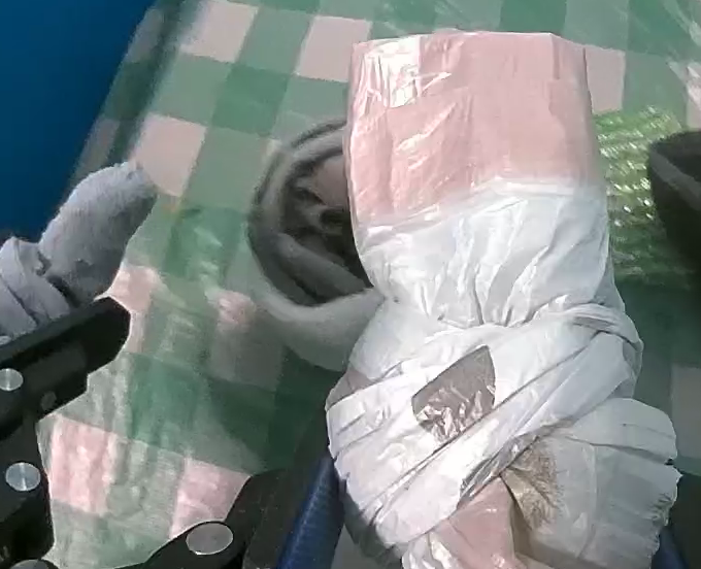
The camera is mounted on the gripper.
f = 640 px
Q: How far into the scene is the point at [623, 380], counting from the camera in m? Just the number.
A: 0.090
Q: How far into the scene is the point at [614, 367], counting from the camera in m? Just the number.
A: 0.089
Q: How far into the scene is the point at [345, 315], counting from the camera in m? Just the number.
A: 0.197
Q: How far into the scene is the point at [445, 396], counting from the camera in m? Just the number.
A: 0.091
Q: How far into the scene is the point at [562, 327], counting from the camera in m? Just the number.
A: 0.090
Q: How far into the scene is the point at [125, 108], counting from the camera in m? Just the number.
A: 0.293
